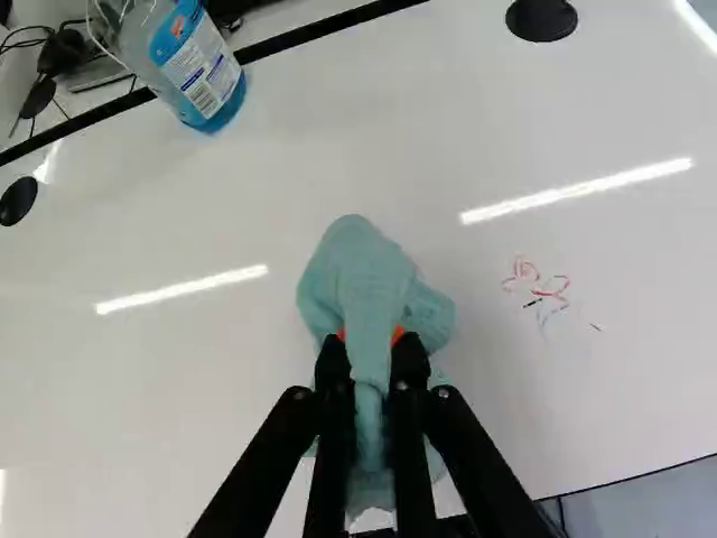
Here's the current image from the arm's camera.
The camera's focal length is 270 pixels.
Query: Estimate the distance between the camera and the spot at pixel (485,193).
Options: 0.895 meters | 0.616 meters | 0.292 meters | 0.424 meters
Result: 0.292 meters
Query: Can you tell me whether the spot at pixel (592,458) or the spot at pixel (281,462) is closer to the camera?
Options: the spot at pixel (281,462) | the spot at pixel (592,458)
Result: the spot at pixel (281,462)
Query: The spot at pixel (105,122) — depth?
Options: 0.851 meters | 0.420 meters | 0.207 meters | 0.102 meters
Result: 0.420 meters
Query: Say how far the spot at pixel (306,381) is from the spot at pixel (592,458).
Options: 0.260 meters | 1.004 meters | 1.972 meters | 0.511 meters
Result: 0.260 meters
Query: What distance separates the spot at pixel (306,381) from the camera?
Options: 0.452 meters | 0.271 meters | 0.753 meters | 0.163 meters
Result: 0.271 meters
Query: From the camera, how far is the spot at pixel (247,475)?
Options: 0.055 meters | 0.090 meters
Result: 0.090 meters
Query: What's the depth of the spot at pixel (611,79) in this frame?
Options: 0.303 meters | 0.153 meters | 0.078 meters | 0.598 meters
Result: 0.303 meters
